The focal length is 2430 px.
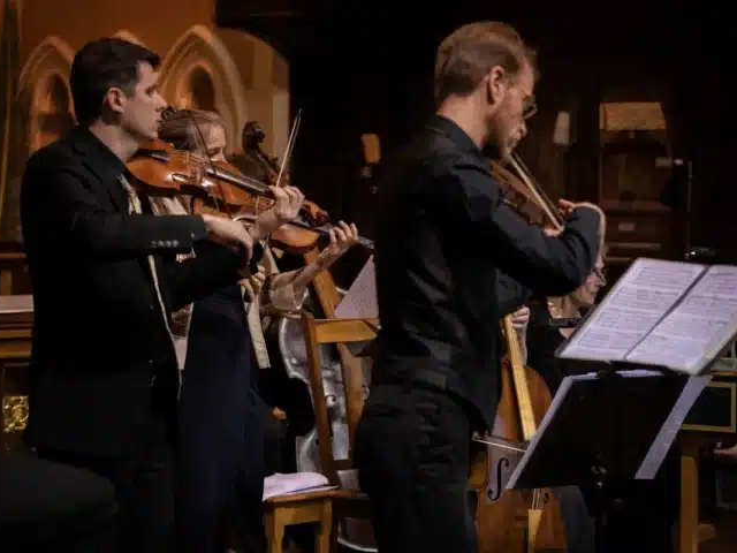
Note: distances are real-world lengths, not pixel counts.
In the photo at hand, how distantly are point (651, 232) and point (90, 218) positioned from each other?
7252mm

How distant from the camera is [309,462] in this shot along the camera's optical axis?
25.3 feet

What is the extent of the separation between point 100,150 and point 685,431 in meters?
3.37

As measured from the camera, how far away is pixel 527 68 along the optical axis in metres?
4.11

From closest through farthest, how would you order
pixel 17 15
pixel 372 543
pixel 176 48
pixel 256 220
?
pixel 256 220
pixel 372 543
pixel 176 48
pixel 17 15

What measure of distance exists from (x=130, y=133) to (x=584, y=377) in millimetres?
1025

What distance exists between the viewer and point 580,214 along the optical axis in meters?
4.15

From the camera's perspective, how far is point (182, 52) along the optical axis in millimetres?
13996

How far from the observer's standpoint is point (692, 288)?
476 centimetres

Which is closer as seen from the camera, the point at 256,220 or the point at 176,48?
the point at 256,220

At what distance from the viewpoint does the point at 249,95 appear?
1270 cm

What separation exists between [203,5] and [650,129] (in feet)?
11.5

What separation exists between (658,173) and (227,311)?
5.27 metres

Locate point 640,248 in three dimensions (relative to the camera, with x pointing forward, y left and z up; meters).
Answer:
(11.43, -1.28, 0.13)

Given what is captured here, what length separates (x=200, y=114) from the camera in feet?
23.4

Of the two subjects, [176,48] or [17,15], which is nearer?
[176,48]

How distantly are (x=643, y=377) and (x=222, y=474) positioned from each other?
1879mm

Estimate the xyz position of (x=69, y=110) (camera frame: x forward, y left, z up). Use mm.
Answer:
(16698, 2057, 1145)

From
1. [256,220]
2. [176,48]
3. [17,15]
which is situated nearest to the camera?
[256,220]

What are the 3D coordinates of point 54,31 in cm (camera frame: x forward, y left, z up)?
(1636, 212, 165)

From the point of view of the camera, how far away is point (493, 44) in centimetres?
402

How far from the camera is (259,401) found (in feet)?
22.6

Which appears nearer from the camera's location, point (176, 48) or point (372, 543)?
point (372, 543)
